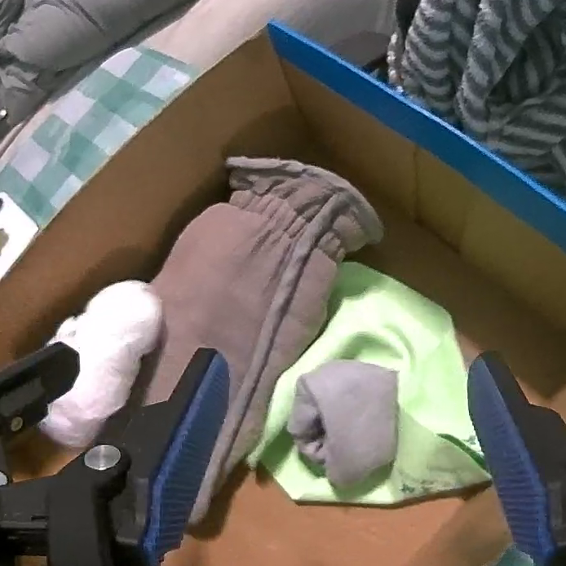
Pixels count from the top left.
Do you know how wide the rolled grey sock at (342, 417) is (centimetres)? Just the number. 5.4
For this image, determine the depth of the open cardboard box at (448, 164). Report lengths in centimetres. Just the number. 21.4
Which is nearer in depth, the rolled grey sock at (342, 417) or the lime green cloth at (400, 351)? rolled grey sock
